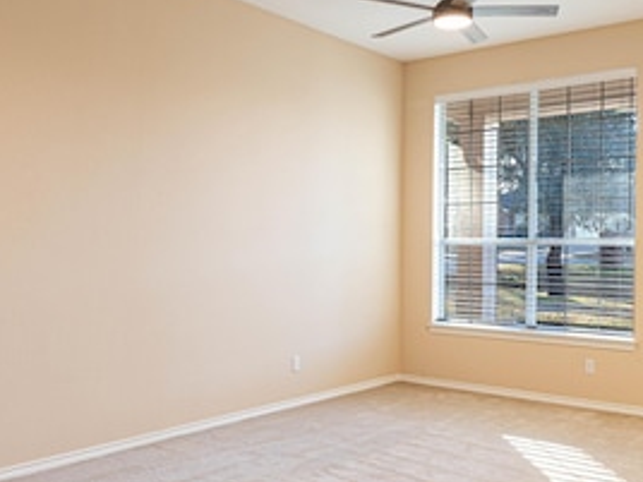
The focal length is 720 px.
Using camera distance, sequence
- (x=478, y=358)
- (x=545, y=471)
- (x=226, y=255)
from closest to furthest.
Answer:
(x=545, y=471), (x=226, y=255), (x=478, y=358)

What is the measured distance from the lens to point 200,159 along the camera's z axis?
204 inches

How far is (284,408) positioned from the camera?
18.9 feet

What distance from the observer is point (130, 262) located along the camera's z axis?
15.6 ft

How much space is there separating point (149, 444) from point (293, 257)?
6.16 ft

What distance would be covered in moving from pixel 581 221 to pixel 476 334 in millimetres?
1379

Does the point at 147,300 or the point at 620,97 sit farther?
the point at 620,97

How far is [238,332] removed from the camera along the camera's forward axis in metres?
5.43

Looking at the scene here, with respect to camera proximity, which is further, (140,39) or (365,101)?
(365,101)

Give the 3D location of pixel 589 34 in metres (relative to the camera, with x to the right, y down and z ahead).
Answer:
(2.20, -1.68, 5.86)

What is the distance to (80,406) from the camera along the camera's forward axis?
176 inches

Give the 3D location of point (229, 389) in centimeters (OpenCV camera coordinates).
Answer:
(-67, 111, 537)

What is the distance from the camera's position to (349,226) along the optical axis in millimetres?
6440

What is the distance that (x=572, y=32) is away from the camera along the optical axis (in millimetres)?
5936

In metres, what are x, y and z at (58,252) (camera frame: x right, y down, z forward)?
(-1.55, 0.08, 4.38)

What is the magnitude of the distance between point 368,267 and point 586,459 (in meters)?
2.83

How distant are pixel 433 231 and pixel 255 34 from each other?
8.24 feet

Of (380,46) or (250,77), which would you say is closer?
(250,77)

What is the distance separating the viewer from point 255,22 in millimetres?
5602

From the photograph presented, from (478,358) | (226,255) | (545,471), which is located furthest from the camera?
(478,358)

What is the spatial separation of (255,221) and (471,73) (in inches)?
100

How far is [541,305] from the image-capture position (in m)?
6.26

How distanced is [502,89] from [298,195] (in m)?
2.09
